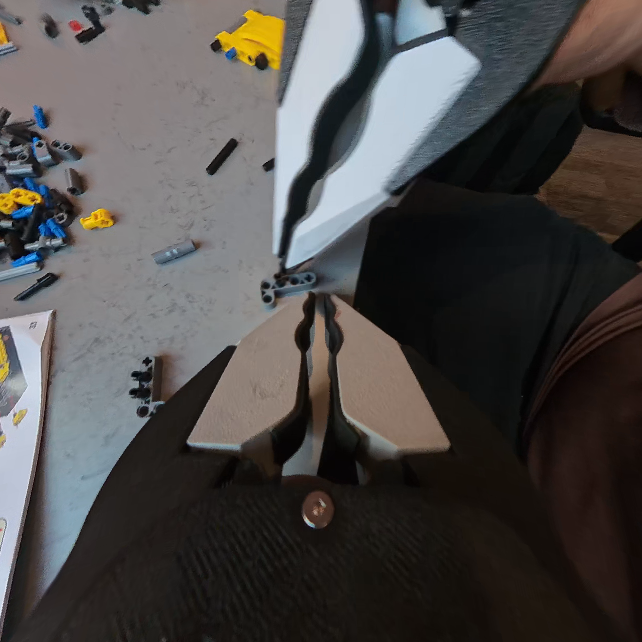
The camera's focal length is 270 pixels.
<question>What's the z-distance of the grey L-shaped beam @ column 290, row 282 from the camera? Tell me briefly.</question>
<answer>The grey L-shaped beam @ column 290, row 282 sits 15.5 cm from the camera.</answer>
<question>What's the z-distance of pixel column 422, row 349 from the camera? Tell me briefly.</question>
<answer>Pixel column 422, row 349 sits 25.5 cm from the camera.</answer>
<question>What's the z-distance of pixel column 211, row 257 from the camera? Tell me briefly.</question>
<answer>Pixel column 211, row 257 sits 16.3 cm from the camera.</answer>
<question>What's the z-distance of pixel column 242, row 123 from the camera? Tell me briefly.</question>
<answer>Pixel column 242, row 123 sits 19.2 cm from the camera.</answer>
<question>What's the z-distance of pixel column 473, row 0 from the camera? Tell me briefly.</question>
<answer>Pixel column 473, row 0 sits 7.6 cm from the camera.</answer>
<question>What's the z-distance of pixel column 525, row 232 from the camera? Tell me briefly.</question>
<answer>Pixel column 525, row 232 sits 24.7 cm from the camera.</answer>
